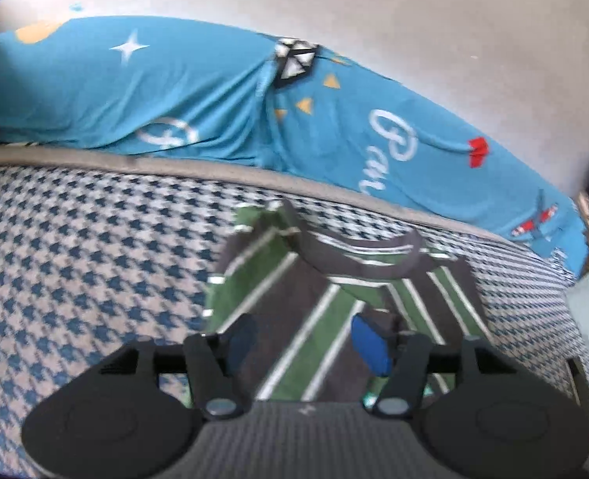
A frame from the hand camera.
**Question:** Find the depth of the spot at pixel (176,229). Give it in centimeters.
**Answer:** 25.4 cm

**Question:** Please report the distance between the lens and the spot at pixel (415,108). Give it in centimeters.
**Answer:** 35.5 cm

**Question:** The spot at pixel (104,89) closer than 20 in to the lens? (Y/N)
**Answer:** Y

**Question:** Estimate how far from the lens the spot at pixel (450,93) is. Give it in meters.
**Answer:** 0.403 m

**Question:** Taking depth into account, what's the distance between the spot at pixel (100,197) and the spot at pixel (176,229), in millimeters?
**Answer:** 96 mm

